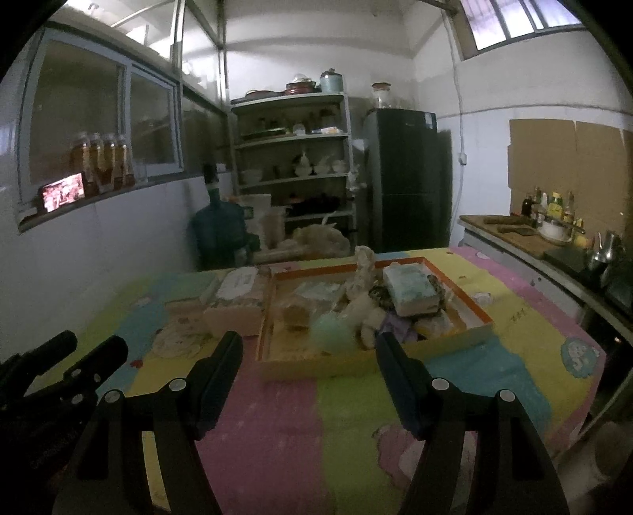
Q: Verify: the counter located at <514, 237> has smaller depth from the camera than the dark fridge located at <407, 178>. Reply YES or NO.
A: YES.
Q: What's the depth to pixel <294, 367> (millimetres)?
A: 246mm.
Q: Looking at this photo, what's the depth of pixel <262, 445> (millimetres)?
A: 182mm.
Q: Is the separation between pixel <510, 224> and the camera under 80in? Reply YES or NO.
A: YES.
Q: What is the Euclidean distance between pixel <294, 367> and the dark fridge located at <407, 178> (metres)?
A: 1.956m.
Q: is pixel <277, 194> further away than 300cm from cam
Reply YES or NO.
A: NO.
